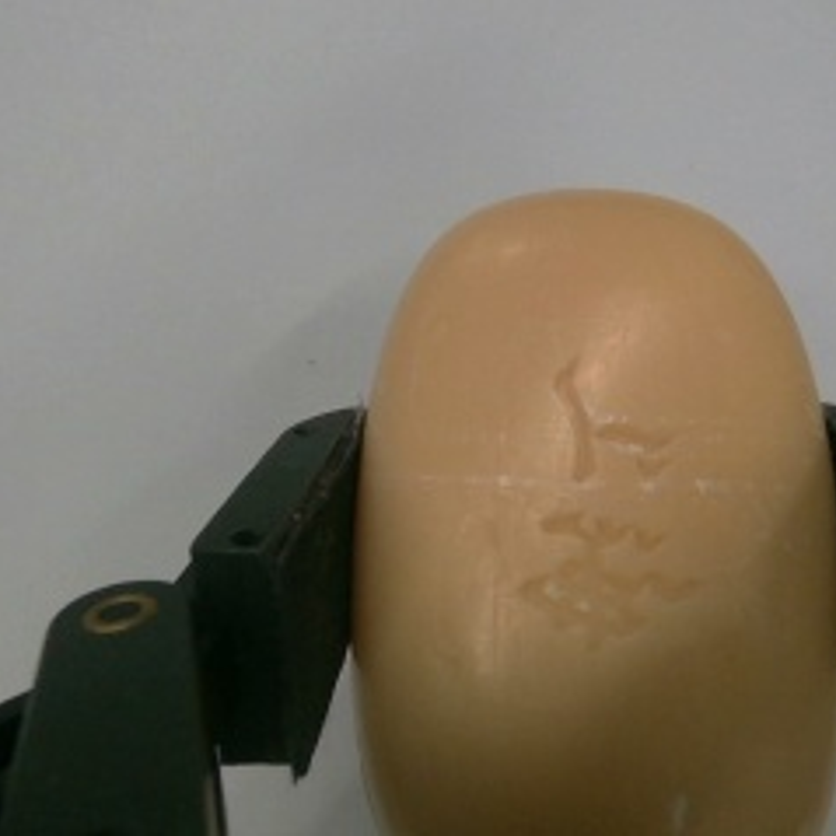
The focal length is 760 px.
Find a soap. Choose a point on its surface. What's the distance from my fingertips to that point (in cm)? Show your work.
Where the fingertips would meet: at (572, 467), depth ≈ 11.4 cm
Soap: at (603, 627), depth ≈ 7.2 cm
Ahead = object depth - fingertip depth = 7.2 - 11.4 = -4.2 cm
Right of the fingertips ≈ 0.0 cm
Down from the fingertips ≈ 1.3 cm
Distance = √(ahead² + right² + down²) = √((-4.2)² + 0.0² + 1.3²) = 4.4 cm
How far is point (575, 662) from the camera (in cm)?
7.1
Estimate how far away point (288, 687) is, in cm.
6.8
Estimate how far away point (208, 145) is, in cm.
17.1
